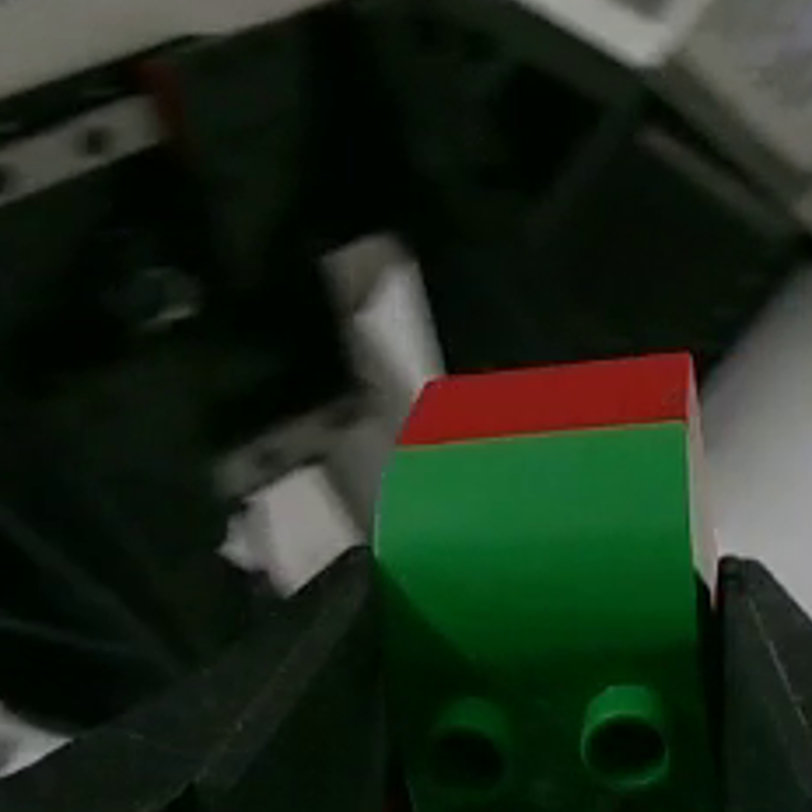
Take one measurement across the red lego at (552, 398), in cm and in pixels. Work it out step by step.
Real size ~ 3.1 cm
Opposite edges: (411, 412), (693, 386)
Apparent size = sqrt((693 - 411)**2 + (412 - 386)**2) = 283 px
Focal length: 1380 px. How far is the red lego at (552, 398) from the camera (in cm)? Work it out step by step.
Distance = focal length * real size / apparent size = 1380 * 3.1 / 283 = 15.1 cm
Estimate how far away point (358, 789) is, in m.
0.118
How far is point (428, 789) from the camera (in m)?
0.134
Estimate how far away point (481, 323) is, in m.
0.284
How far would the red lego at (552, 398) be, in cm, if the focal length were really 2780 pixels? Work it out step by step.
Distance = focal length * real size / apparent size = 2780 * 3.1 / 283 = 30.5 cm
